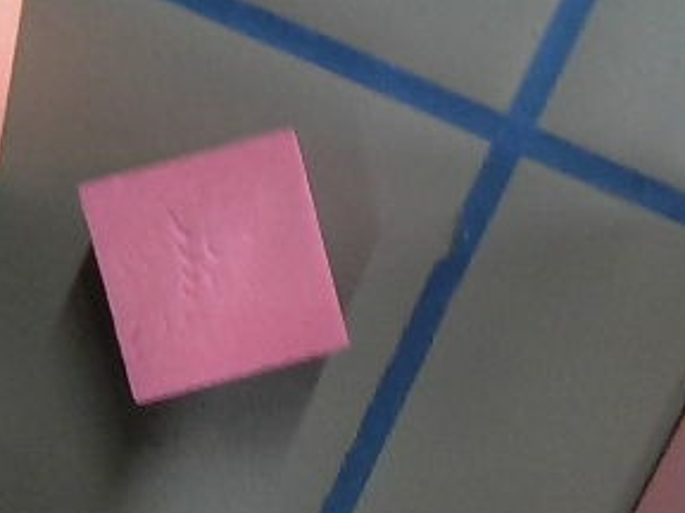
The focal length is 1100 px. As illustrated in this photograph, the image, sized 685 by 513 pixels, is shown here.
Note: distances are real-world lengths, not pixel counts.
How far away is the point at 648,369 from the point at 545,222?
0.057 m

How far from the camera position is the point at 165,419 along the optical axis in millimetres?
355

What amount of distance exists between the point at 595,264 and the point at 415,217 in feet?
0.196

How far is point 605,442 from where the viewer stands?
360 mm

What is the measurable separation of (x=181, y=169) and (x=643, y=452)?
17.7cm

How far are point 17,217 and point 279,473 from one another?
0.392 ft

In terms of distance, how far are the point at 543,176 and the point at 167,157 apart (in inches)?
4.74

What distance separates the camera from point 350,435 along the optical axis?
35.7 centimetres

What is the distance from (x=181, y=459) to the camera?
14.02 inches

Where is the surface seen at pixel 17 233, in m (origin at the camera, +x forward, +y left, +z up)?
(0.351, 0.105, 0.007)

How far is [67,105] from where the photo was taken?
35.0 cm

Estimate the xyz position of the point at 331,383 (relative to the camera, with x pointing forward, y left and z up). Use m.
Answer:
(0.356, 0.004, -0.041)

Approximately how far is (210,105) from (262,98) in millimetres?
17

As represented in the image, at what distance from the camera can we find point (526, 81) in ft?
1.169

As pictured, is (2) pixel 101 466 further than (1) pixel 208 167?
Yes

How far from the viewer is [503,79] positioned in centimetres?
35.6

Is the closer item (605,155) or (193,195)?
(193,195)

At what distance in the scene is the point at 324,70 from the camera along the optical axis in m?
0.354

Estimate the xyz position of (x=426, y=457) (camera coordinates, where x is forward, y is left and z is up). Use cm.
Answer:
(35.9, -2.7, -6.5)

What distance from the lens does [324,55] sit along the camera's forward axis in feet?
1.160

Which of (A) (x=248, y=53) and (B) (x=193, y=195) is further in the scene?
(A) (x=248, y=53)
